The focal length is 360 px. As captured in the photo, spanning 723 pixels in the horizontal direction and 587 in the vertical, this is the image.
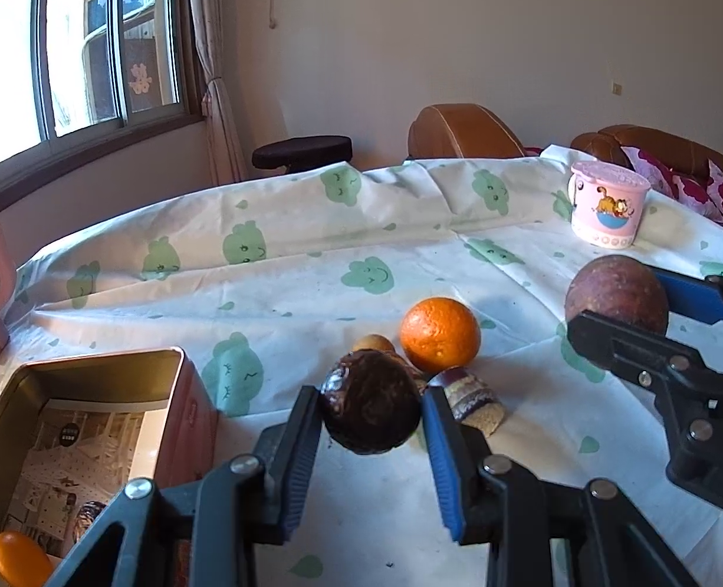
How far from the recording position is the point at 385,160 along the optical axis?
2.375 metres

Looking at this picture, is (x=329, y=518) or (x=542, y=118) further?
(x=542, y=118)

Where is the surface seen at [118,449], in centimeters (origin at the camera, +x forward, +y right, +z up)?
(16.1, -14.3, -8.9)

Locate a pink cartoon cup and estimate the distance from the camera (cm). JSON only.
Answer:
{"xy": [609, 212], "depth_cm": 32.1}

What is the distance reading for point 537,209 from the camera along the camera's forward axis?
0.404m

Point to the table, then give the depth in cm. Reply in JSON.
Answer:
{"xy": [293, 268], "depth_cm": 32.6}

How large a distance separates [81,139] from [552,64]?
276.5 cm

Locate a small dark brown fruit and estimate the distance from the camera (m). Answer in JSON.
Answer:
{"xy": [370, 401], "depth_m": 0.109}

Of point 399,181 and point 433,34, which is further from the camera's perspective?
point 433,34

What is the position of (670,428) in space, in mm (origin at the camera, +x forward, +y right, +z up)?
(67, 86, -37)

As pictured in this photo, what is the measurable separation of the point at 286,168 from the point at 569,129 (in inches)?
78.90

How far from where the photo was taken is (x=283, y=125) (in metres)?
2.263

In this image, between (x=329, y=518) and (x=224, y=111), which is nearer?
(x=329, y=518)

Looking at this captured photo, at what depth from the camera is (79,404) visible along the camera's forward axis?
0.596ft

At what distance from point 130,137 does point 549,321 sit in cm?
176.6

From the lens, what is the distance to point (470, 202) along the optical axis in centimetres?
38.5

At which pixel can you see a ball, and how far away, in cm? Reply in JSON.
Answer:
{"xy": [616, 294], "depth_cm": 10.7}

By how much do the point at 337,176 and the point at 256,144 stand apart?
2271mm

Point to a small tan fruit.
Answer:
(373, 343)

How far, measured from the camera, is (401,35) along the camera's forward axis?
6.223 ft

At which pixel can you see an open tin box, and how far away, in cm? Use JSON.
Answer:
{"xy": [87, 374], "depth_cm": 17.2}

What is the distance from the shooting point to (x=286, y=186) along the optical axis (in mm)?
371

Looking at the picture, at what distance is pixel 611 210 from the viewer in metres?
0.318
